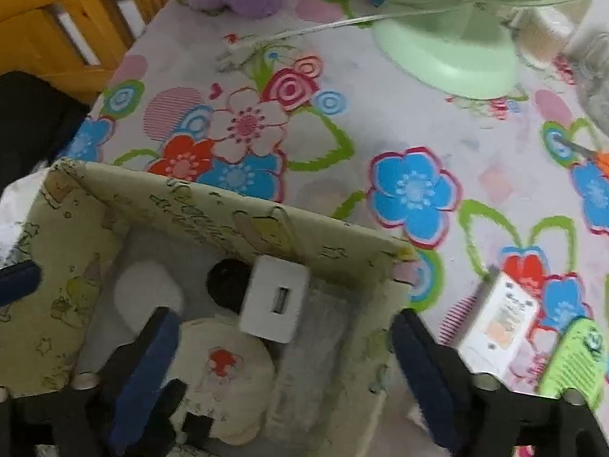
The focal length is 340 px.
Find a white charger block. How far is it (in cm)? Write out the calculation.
Position in the image: (279, 283)
Edges: (263, 338), (285, 260)
Size in pixels = √((285 − 263)² + (338 − 260)²) = 81 px
Actual size ≈ 3.9 cm
Distance from the camera = focal length × actual size ÷ size in pixels = 340 × 3.9 ÷ 81 = 16.4 cm
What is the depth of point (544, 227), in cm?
22.9
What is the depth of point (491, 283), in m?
0.219
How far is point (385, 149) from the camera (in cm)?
26.2
